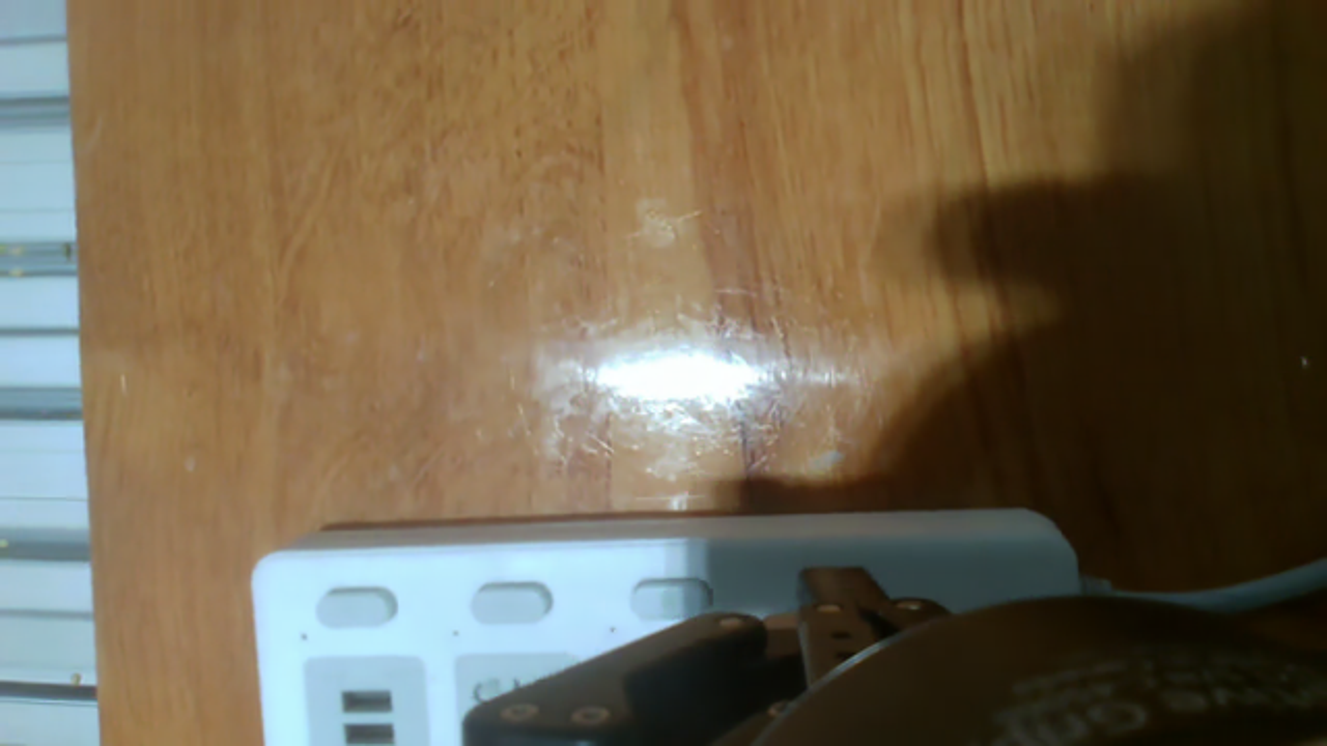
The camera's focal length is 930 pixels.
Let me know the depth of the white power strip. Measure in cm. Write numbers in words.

Twenty-five centimetres.

